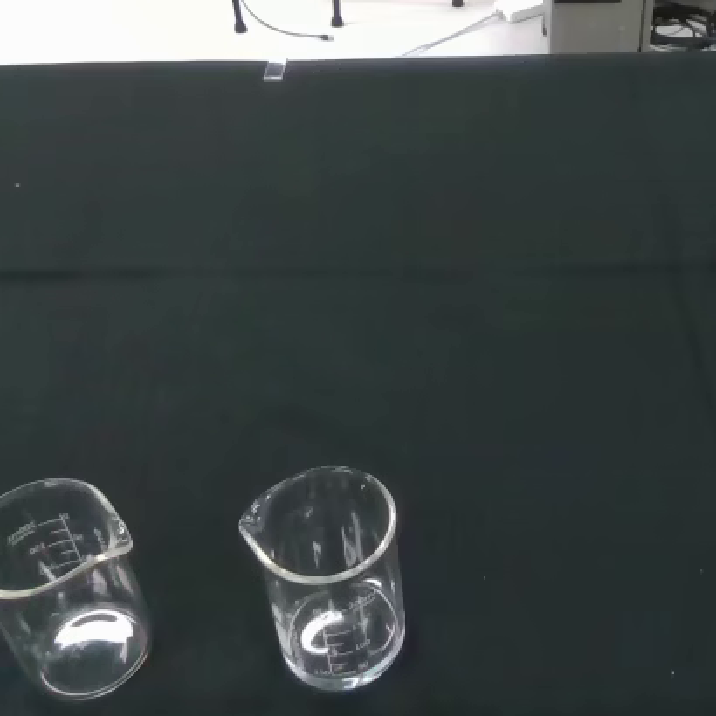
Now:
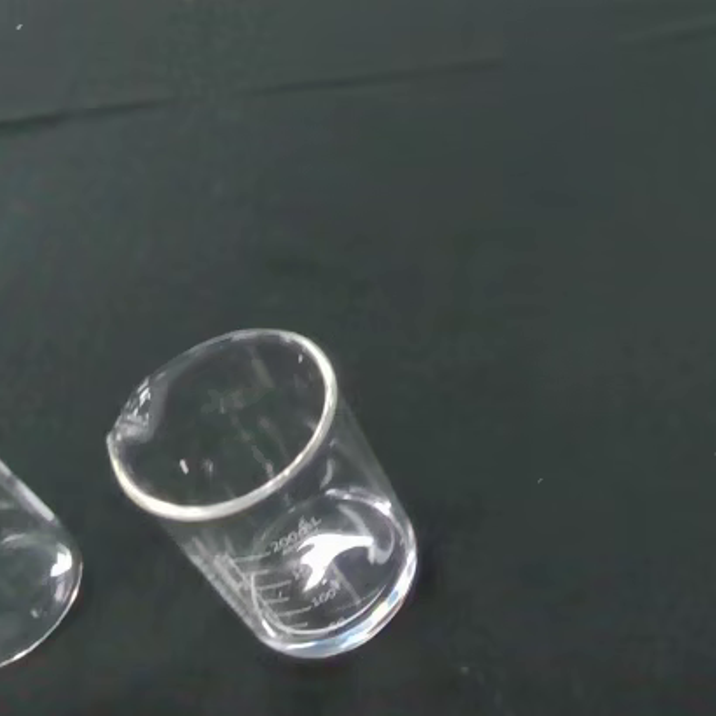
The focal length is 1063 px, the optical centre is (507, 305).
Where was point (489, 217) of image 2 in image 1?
[436, 391]
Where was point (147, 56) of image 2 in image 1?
[145, 232]
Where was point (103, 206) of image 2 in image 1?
[125, 355]
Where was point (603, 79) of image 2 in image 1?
[512, 296]
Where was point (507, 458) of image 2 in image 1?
[461, 564]
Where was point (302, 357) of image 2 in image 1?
[365, 489]
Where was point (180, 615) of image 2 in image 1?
[234, 664]
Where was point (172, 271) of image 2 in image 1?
[191, 412]
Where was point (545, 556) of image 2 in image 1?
[491, 630]
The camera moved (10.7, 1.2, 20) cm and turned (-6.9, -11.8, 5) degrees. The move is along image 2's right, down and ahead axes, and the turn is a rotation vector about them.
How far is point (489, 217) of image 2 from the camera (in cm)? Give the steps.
Same point in image 1: (436, 391)
Lens distortion: small
With the camera's turn undone = (436, 391) rotated by (6.9, 11.8, -5) degrees = (658, 259)
Parallax in x = 658 - 489 = 169 px
Pixels from centre = 658 - 507 = 151 px
Depth = (focal length × move right - pixels from centre × move ahead) / parallax = (1063 × 10.7 - 151 × 20) / 169 = (11374.1 - 3020) / 169 = 8354.1 / 169 = 49.4 cm
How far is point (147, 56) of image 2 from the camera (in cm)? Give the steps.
Same point in image 1: (145, 232)
Lens distortion: small
With the camera's turn undone = (145, 232) rotated by (6.9, 11.8, -5) degrees = (363, 130)
Parallax in x = 363 - 147 = 216 px
Pixels from centre = 363 - 507 = -144 px
Depth = (focal length × move right - pixels from centre × move ahead) / parallax = (1063 × 10.7 - (-144) × 20) / 216 = (11374.1 - (-2880)) / 216 = 14254.1 / 216 = 66.0 cm
